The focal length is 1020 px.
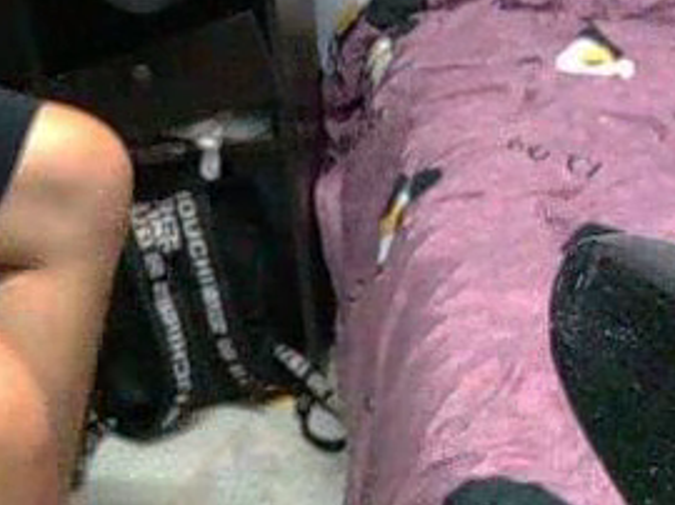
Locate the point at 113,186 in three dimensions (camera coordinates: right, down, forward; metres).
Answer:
(-0.181, -0.053, 0.805)

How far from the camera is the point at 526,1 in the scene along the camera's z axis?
1.36 metres

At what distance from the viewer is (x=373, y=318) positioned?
985 mm

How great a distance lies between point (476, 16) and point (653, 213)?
1.741 ft

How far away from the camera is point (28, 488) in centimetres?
59.1

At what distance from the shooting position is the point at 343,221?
128.5 cm

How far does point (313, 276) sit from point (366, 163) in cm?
17.7

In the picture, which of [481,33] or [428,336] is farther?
[481,33]

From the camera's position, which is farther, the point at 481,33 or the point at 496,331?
the point at 481,33

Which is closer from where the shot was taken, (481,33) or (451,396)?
(451,396)

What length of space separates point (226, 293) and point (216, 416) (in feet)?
0.56

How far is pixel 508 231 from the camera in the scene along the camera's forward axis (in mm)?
909

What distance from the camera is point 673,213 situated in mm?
896

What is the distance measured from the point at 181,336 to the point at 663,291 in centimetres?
121.8

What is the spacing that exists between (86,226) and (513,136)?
1.530 feet

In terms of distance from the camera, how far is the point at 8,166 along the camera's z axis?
76.0 centimetres

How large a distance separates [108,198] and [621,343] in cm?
73.9

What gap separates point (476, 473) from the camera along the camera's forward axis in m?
0.66

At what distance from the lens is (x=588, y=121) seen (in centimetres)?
106.1

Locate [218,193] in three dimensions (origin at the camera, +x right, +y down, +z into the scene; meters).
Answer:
(-0.150, -0.074, 1.269)

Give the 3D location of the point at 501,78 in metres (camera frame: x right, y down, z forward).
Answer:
(0.181, -0.197, 1.170)
